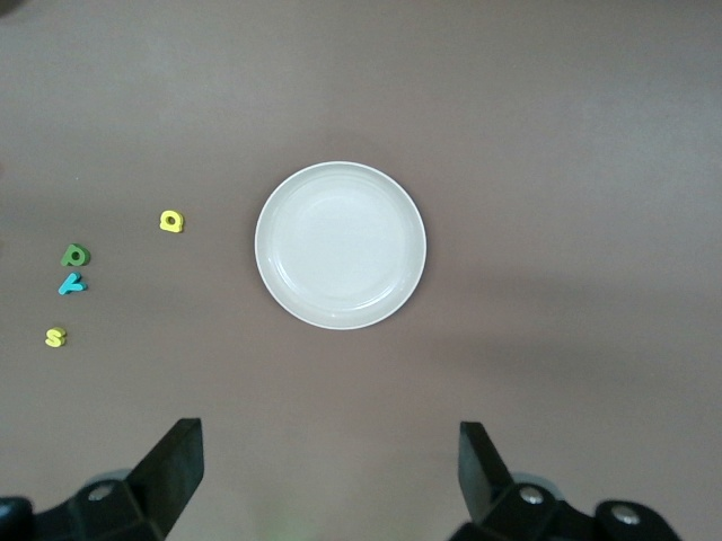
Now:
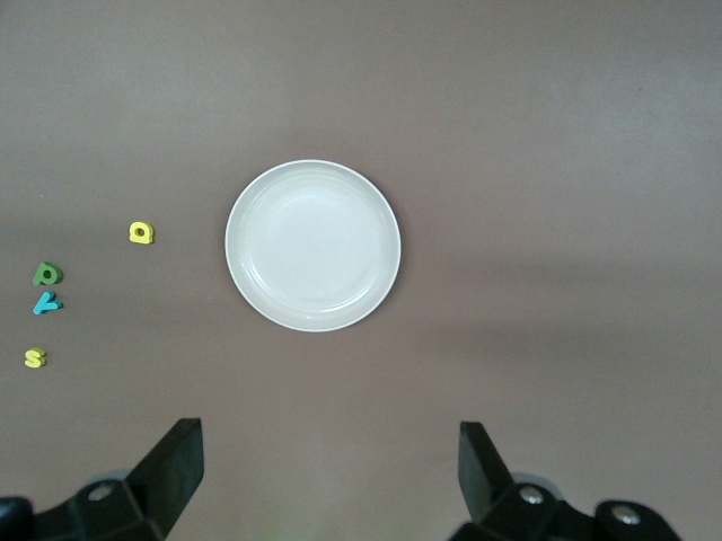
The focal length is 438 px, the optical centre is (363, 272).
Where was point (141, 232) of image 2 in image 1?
[172, 221]
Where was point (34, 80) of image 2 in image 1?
[80, 66]
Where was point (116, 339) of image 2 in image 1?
[138, 324]
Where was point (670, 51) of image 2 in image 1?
[699, 81]
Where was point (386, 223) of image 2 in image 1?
[413, 228]
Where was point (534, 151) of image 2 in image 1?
[561, 168]
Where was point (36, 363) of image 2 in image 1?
[56, 342]
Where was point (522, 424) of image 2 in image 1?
[529, 432]
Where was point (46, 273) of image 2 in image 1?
[75, 254]
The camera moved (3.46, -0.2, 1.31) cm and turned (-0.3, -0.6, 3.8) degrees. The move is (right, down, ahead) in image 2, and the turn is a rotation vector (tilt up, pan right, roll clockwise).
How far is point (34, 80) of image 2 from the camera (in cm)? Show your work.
Match in image 1: (80, 66)
Lens distortion: small
Without the rotation = (80, 66) rotated by (0.3, 0.6, -3.8) degrees = (73, 84)
Shift in x = 73 - 34 = 39 px
Pixels from centre = 73 - 363 = -290 px
Depth = (focal length * move right - pixels from centre * move ahead) / shift = (438 * 3.46 - (-290) * 1.31) / 39 = (1515.48 - (-379.9)) / 39 = 1895.38 / 39 = 48.6 cm
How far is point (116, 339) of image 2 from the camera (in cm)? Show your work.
Match in image 1: (138, 324)
Lens distortion: small
Without the rotation = (138, 324) rotated by (0.3, 0.6, -3.8) degrees = (148, 336)
Shift in x = 148 - 116 = 32 px
Pixels from centre = 148 - 363 = -215 px
Depth = (focal length * move right - pixels from centre * move ahead) / shift = (438 * 3.46 - (-215) * 1.31) / 32 = (1515.48 - (-281.65)) / 32 = 1797.13 / 32 = 56.2 cm
